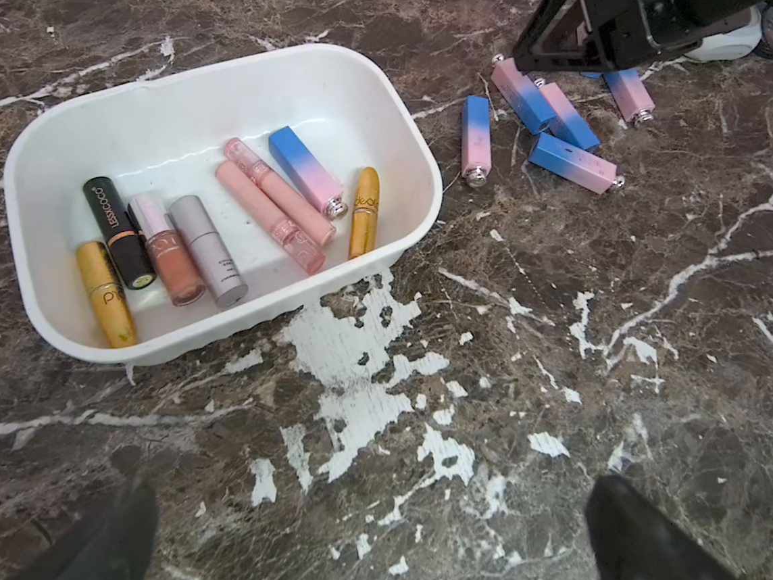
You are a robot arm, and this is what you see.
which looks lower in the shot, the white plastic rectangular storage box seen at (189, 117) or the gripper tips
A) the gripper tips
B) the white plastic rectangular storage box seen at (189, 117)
A)
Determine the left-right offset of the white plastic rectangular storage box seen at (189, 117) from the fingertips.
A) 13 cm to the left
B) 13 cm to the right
A)
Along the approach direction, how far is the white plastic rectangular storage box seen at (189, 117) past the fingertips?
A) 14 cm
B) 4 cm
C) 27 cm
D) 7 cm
C)
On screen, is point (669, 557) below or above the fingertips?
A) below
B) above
A)
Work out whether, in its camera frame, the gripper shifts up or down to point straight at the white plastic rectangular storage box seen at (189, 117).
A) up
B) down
A)
